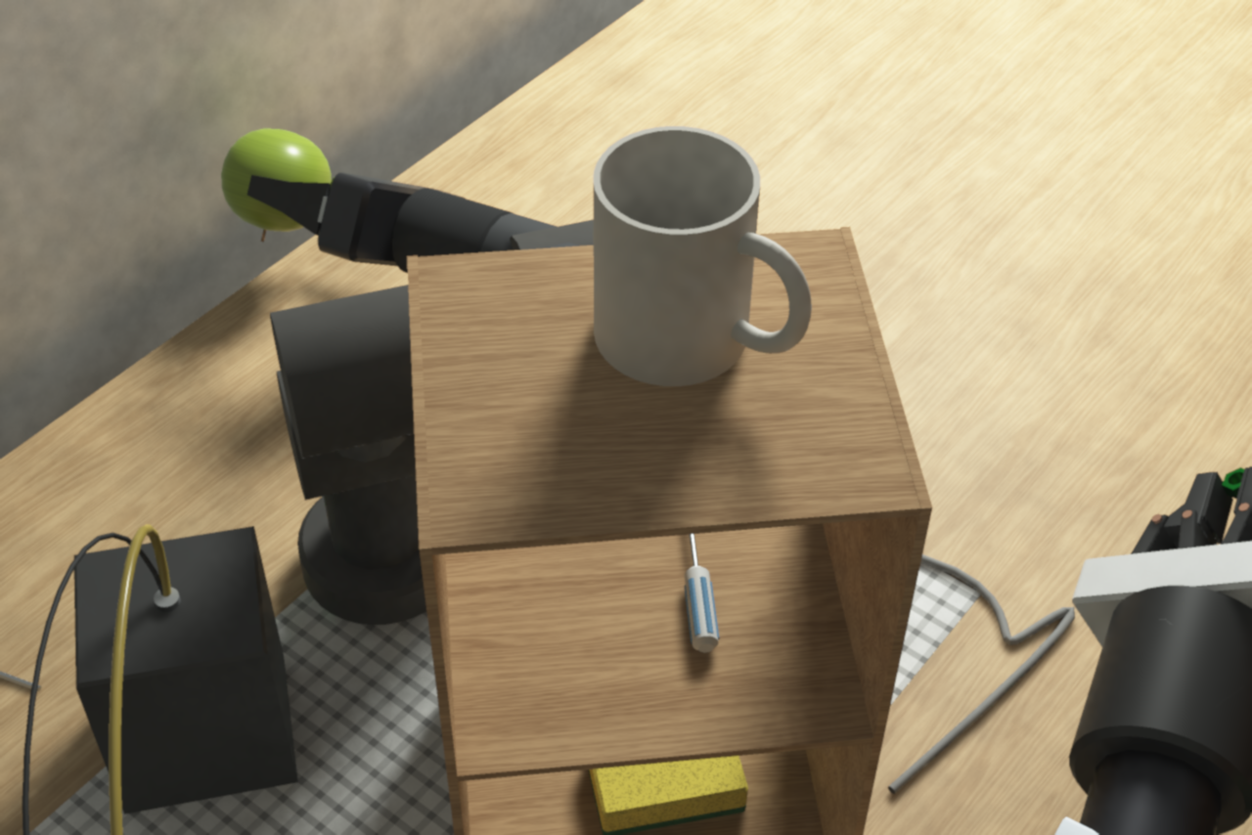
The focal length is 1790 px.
> Not the pixel distance, the real one: how far is the mug near (688,277) from the point at (205,721)? (in cm)
45cm
> Not the pixel distance, the real one: how far is the screwdriver near (700,604) from the point at (528,220)? (in cm)
41cm
> Not the pixel distance, the real one: how far is the point at (199,505) from the point at (284,638)? (in cm)
14cm
> Not the pixel distance, the real one: how far is the point at (985,699) from the point at (681,771)? (in cm)
21cm
> Need the camera-distance difference: the point at (205,721) minus the mug near (688,277). (in cm)
27cm
